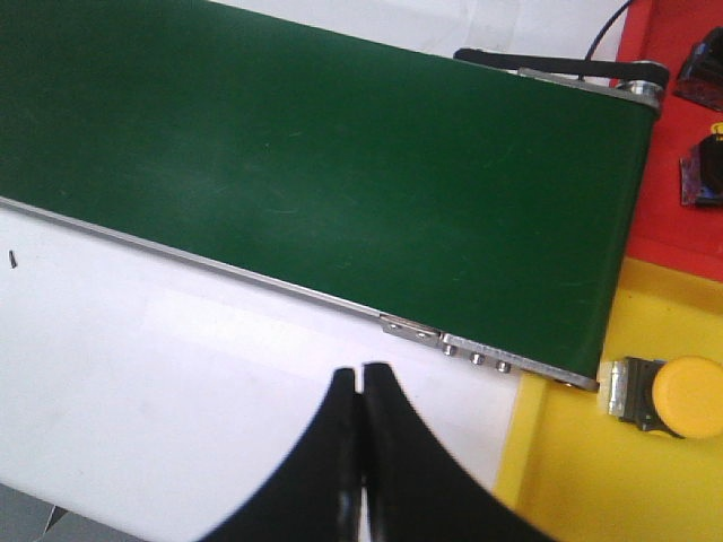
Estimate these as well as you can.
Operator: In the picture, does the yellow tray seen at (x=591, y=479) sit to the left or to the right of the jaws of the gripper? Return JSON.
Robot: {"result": "right"}
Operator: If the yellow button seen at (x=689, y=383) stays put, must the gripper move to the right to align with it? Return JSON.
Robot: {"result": true}
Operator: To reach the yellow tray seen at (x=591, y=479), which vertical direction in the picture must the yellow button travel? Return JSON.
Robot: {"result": "down"}
